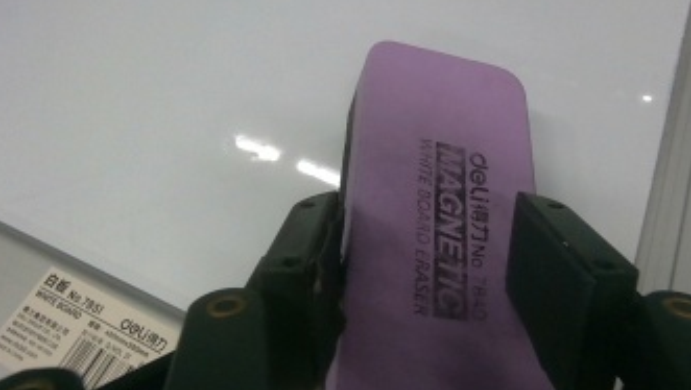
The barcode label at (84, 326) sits 14.4cm from the camera.
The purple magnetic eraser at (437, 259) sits 9.3cm from the camera.
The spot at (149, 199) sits 17.4cm from the camera.
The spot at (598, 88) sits 16.3cm from the camera.
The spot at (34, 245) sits 16.8cm from the camera.
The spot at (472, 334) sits 8.8cm from the camera.
